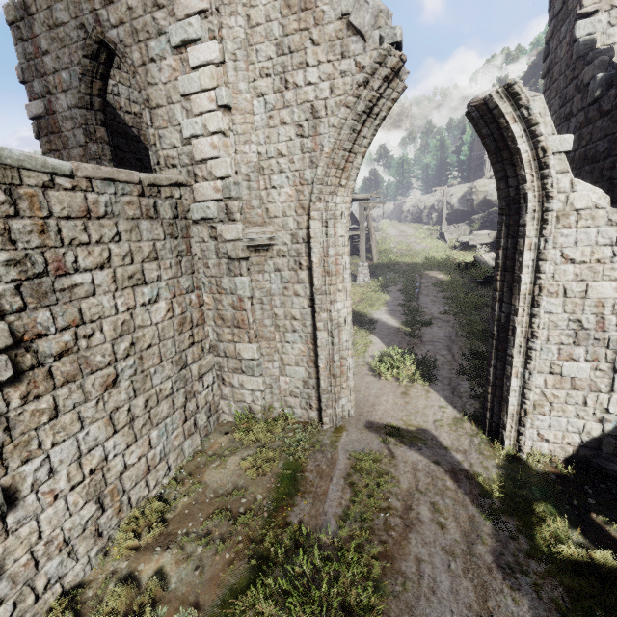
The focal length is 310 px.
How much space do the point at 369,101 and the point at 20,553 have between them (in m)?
8.92

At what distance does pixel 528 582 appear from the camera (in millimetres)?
4336

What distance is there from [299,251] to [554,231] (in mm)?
4731

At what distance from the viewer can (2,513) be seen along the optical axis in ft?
13.1

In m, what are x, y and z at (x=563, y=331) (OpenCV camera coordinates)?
(4.67, 0.41, 5.65)

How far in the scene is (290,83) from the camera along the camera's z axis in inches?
240

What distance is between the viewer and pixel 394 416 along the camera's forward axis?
303 inches

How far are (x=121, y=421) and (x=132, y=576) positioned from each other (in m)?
2.46

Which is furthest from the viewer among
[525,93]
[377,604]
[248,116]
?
[248,116]

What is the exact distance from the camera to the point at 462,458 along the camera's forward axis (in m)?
6.34

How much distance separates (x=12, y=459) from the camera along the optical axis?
164 inches

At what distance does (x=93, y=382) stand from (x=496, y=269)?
7.57 meters

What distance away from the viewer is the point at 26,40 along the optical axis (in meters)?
7.56

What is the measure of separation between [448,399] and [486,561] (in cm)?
387

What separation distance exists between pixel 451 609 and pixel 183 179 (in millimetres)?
8820

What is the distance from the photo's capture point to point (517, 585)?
4305mm

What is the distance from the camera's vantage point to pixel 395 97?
5789 mm

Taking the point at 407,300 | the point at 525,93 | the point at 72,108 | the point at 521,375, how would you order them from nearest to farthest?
the point at 525,93 → the point at 521,375 → the point at 72,108 → the point at 407,300

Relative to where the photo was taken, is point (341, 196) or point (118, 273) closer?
point (118, 273)

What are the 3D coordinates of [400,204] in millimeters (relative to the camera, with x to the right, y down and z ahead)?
(17114, -19264, 57344)

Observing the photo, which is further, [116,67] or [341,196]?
[116,67]

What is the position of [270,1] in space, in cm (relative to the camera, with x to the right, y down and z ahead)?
(-72, -581, 584)

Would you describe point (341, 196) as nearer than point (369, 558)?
No
